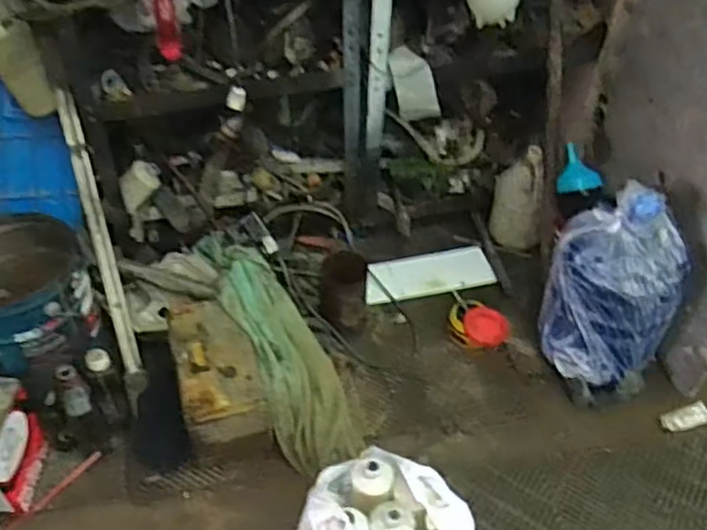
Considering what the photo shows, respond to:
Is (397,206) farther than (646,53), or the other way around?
(397,206)

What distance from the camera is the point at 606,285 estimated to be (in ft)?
4.79

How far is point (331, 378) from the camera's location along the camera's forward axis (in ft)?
5.27

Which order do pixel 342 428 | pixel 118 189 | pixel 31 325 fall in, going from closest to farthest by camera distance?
pixel 31 325
pixel 342 428
pixel 118 189

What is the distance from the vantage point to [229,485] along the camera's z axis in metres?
1.45

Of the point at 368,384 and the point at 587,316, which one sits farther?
the point at 368,384

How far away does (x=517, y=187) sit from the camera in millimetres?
1869

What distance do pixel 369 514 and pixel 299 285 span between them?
647 mm

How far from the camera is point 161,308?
5.469 feet

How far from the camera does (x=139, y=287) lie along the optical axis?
1684 millimetres

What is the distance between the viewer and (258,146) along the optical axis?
1871 millimetres

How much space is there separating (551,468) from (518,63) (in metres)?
0.98

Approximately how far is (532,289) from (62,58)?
127.4 centimetres

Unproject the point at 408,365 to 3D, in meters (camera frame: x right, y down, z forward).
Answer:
(0.135, 0.248, 1.742)

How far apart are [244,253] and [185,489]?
0.57 m

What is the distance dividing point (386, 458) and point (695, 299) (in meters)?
0.77

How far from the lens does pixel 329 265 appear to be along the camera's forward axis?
65.59 inches

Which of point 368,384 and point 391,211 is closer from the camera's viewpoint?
point 368,384

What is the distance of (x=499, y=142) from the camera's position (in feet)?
7.04

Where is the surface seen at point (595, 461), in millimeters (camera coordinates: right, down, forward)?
(525, 428, 1567)

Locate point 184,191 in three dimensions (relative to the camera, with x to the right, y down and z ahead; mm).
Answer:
(-449, -195, 1825)

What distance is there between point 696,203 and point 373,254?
0.78 m

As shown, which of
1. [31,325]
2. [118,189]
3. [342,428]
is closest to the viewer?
[31,325]
